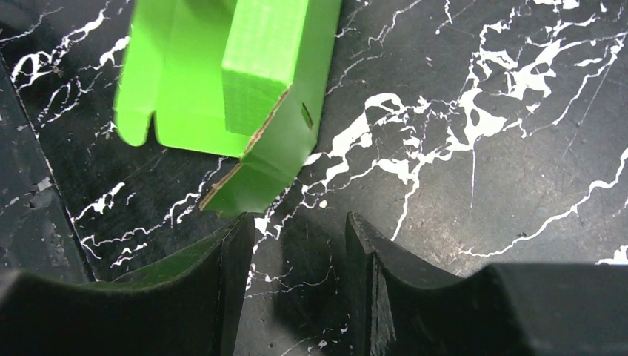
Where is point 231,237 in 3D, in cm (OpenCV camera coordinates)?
(-2.8, 1.9, 10.7)

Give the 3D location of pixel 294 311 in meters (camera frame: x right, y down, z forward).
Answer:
(-0.011, 0.070, 0.172)

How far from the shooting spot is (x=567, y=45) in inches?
6.68

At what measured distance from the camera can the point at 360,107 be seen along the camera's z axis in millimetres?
186

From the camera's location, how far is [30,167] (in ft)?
0.75

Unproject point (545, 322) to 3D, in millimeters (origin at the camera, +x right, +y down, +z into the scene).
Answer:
(22, 14, 30)

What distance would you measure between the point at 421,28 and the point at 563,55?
0.249 ft

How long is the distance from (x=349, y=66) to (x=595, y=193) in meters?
0.14

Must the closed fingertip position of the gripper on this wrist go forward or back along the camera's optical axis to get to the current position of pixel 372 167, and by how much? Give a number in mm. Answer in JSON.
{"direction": "forward", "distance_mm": 29}

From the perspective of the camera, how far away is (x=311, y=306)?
171 millimetres

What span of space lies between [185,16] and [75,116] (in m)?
0.11

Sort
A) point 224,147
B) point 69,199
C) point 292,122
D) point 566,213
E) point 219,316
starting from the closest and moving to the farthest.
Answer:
point 219,316 → point 292,122 → point 566,213 → point 224,147 → point 69,199

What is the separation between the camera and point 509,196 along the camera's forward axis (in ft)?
0.53

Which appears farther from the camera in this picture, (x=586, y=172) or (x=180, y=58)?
(x=180, y=58)

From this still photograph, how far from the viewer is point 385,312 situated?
7.1cm

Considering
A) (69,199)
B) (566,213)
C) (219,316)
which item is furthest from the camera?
(69,199)

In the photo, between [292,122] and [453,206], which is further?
[453,206]

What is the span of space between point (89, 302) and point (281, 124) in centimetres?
8.5

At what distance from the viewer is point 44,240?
214 mm

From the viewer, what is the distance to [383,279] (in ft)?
0.24

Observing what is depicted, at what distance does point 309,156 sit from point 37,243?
195mm

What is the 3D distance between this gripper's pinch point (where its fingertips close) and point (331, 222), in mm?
33

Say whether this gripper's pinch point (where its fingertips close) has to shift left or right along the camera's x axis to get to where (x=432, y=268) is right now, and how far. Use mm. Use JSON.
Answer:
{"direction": "right", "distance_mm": 38}

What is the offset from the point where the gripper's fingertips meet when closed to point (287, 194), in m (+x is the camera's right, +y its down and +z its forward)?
(-0.008, -0.010, 0.036)

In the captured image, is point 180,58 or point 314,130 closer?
point 314,130

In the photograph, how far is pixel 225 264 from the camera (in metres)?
0.10
